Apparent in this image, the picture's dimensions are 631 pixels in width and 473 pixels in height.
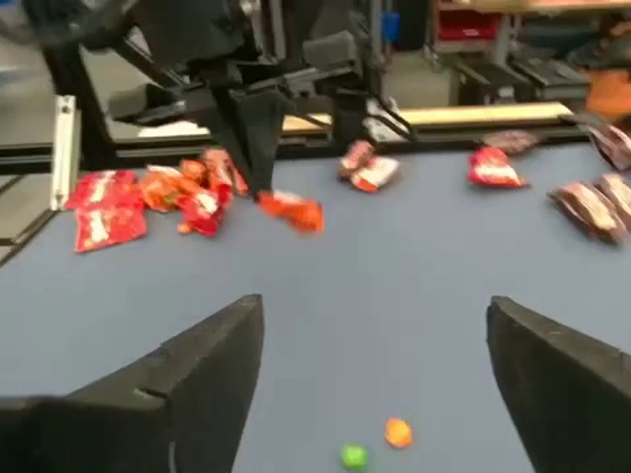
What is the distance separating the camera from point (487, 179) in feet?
1.602

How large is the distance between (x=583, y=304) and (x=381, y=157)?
0.329m

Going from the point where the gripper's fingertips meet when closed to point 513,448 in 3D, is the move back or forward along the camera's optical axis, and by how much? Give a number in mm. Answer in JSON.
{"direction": "forward", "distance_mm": 136}

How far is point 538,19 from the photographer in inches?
117.89

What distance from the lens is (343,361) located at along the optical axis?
30.9 cm

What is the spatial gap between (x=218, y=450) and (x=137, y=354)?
0.936 feet

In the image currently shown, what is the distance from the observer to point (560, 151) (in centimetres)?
56.4

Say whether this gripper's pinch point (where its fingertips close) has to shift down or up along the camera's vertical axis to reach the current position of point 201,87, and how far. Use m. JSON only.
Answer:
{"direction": "up", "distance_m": 0.121}

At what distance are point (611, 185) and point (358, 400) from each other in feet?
1.202

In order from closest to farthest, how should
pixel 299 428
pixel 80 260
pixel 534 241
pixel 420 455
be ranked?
pixel 420 455, pixel 299 428, pixel 534 241, pixel 80 260

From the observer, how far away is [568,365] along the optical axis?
0.071 metres

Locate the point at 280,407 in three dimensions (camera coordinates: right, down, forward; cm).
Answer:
(-2.3, 11.4, 28.3)

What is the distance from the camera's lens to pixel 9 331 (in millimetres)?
364

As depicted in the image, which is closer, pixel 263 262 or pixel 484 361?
pixel 484 361

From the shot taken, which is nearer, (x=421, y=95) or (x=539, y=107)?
(x=539, y=107)

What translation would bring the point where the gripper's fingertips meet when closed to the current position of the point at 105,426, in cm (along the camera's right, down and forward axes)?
(-3.9, 0.1, -6.3)

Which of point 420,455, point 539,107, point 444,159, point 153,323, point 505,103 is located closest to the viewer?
point 420,455

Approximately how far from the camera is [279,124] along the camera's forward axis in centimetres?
31.8

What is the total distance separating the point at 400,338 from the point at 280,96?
0.197 m

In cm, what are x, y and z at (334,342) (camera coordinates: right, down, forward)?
(1.5, 8.1, 32.5)

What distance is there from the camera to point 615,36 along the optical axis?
8.288 feet

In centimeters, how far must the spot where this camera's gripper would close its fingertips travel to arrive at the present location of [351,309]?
24.7

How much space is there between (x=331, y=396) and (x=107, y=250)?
0.297 m

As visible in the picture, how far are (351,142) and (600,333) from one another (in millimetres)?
384

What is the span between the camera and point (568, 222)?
42.9cm

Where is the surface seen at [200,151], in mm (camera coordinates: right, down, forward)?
(-162, -120, 611)

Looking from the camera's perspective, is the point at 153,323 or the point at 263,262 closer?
the point at 153,323
